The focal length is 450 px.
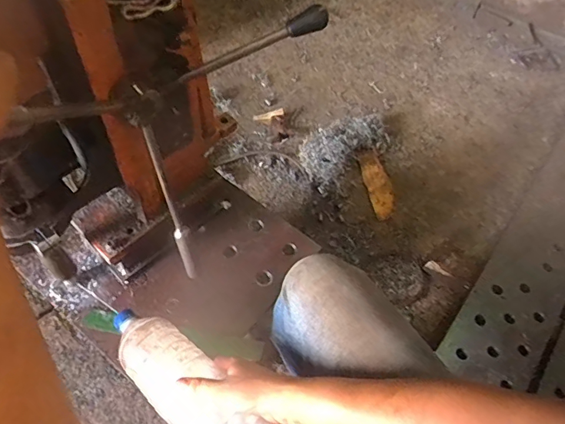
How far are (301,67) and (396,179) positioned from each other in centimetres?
62.3

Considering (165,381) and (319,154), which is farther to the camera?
(319,154)

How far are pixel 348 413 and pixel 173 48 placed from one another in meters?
0.450

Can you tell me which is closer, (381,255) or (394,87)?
(381,255)

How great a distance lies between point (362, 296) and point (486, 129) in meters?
1.249

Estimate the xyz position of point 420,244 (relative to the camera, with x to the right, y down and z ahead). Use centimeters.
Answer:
(40.9, 9.8, 131.9)

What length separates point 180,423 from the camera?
559 millimetres

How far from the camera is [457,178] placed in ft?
4.883

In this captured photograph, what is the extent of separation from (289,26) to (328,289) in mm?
337

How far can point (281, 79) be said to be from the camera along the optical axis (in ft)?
5.578

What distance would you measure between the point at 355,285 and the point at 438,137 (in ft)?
3.698

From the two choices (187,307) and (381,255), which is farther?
(381,255)

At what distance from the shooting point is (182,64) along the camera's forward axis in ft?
1.717

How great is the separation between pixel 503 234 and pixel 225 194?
891 millimetres

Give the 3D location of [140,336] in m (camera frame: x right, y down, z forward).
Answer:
(-0.193, 0.170, 0.608)

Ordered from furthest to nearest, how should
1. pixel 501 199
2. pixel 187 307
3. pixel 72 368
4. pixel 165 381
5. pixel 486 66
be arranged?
pixel 486 66
pixel 501 199
pixel 72 368
pixel 187 307
pixel 165 381

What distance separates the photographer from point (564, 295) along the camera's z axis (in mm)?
1146

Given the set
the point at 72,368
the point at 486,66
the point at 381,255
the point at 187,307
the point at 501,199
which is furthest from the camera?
the point at 486,66

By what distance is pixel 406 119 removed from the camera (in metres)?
1.603

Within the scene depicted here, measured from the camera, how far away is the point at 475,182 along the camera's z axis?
147.6 cm

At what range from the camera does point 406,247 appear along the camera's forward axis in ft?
4.291

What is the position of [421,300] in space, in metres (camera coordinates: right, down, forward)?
(0.387, 0.245, 1.237)

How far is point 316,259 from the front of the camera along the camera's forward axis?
655 millimetres
